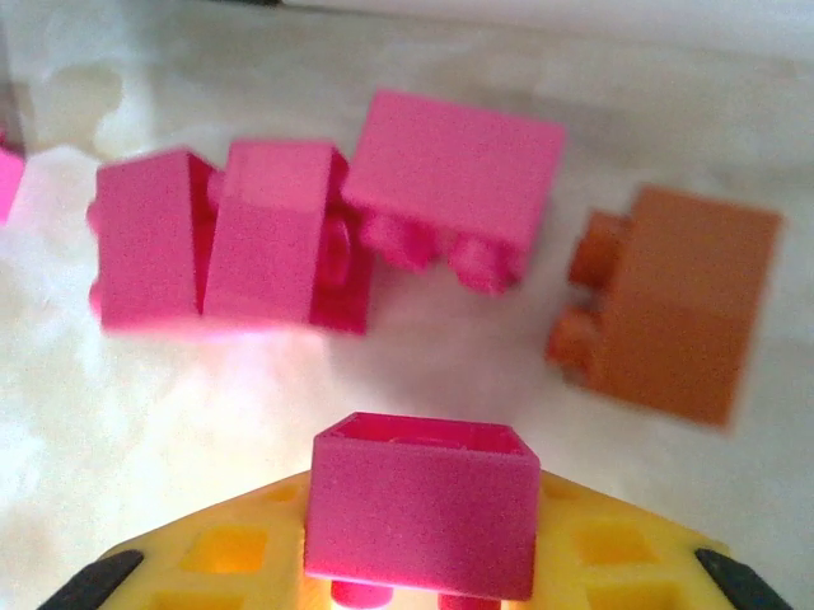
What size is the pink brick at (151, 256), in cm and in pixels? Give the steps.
Physical size ≈ 3.2 cm
Edges: (149, 157), (154, 331)
Size in the image = √((154 - 149)² + (331 - 157)²) = 174 px
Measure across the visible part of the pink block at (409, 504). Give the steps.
Physical size ≈ 2.8 cm
Edges: (310, 496), (536, 515)
Size in the image = √((536 - 310)² + (515 - 496)²) = 227 px
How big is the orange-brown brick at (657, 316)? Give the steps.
Physical size ≈ 3.0 cm
Edges: (633, 402), (692, 194)
Size in the image = √((692 - 633)² + (402 - 194)²) = 216 px
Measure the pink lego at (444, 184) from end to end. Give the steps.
Physical size ≈ 3.1 cm
Edges: (353, 157), (541, 214)
Size in the image = √((541 - 353)² + (214 - 157)²) = 196 px
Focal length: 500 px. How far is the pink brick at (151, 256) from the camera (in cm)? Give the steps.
Depth = focal length × physical size / size in the image = 500 × 3.2 / 174 = 9.2 cm
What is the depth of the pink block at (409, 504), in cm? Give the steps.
Depth = focal length × physical size / size in the image = 500 × 2.8 / 227 = 6.2 cm
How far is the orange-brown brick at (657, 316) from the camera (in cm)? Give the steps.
Depth = focal length × physical size / size in the image = 500 × 3.0 / 216 = 6.9 cm
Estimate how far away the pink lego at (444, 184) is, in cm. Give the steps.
Depth = focal length × physical size / size in the image = 500 × 3.1 / 196 = 7.9 cm
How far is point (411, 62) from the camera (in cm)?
11.5
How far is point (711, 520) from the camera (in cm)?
9.2
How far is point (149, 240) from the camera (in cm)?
8.7
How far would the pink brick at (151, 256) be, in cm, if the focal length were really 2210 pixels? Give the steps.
Depth = focal length × physical size / size in the image = 2210 × 3.2 / 174 = 40.6 cm
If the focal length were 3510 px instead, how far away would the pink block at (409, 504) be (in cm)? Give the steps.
Depth = focal length × physical size / size in the image = 3510 × 2.8 / 227 = 43.3 cm
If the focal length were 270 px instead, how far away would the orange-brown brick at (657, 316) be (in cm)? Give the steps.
Depth = focal length × physical size / size in the image = 270 × 3.0 / 216 = 3.8 cm
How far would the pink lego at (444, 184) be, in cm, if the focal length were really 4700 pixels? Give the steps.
Depth = focal length × physical size / size in the image = 4700 × 3.1 / 196 = 74.3 cm
